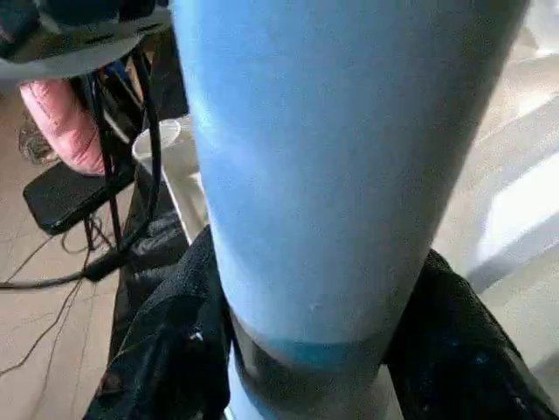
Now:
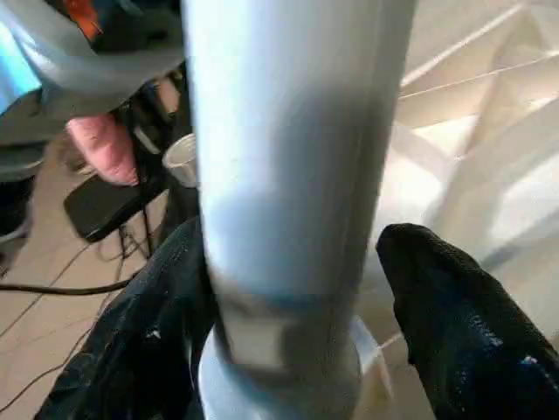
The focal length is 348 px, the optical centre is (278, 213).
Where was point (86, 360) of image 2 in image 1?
on the gripper
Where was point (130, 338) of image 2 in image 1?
on the gripper
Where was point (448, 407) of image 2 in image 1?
on the gripper
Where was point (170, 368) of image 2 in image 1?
on the gripper
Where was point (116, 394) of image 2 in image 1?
on the gripper
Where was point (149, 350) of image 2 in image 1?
on the gripper
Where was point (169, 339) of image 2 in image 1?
on the gripper
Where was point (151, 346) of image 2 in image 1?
on the gripper
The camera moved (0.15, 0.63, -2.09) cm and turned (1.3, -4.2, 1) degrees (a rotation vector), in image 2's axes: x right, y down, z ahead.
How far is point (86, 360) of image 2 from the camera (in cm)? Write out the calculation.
Same point in image 1: it moves with the camera, so can't triangulate
Depth by eye: about 5.7 cm
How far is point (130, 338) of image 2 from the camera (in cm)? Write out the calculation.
Same point in image 1: it moves with the camera, so can't triangulate
Depth by eye: about 6.0 cm
